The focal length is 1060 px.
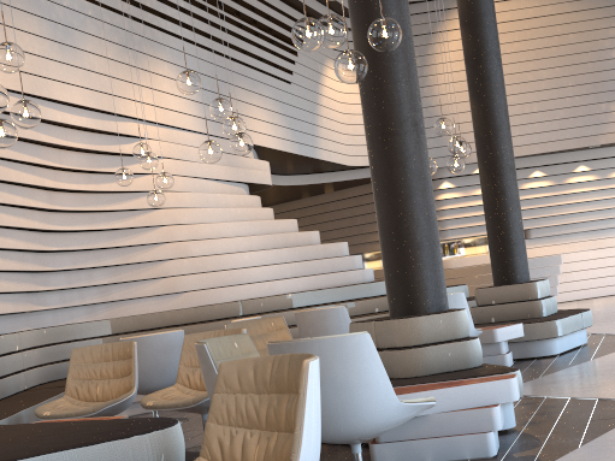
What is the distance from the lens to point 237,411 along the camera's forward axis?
3.65 meters

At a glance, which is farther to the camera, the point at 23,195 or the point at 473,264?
the point at 473,264

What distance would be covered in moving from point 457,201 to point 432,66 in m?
2.43

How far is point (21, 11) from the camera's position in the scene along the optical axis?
917cm

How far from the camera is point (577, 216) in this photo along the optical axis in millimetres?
19681

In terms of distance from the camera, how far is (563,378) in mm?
8059

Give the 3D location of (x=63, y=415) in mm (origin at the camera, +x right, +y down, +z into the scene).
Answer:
(-1594, 1212, 6907)

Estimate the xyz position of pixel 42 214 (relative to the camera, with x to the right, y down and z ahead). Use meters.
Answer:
(-2.42, -0.14, 9.81)

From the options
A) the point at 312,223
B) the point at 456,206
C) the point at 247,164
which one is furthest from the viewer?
the point at 312,223

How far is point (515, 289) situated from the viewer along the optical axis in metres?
10.5

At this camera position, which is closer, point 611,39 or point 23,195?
point 23,195

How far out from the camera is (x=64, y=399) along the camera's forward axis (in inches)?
291

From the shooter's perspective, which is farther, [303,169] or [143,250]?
[303,169]

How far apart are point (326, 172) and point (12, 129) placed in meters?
13.1

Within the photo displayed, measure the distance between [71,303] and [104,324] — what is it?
44 cm

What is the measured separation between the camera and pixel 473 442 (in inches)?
207

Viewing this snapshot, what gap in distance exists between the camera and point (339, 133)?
708 inches

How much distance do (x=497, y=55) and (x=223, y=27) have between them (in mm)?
4153

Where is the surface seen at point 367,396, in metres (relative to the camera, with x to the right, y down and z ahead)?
(0.26, 0.71, 4.48)

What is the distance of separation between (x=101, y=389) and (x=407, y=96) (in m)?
2.96

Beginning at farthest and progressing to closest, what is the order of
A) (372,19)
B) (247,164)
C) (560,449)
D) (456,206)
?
(456,206), (247,164), (372,19), (560,449)

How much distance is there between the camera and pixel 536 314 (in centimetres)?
1032

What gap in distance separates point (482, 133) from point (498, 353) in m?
2.46
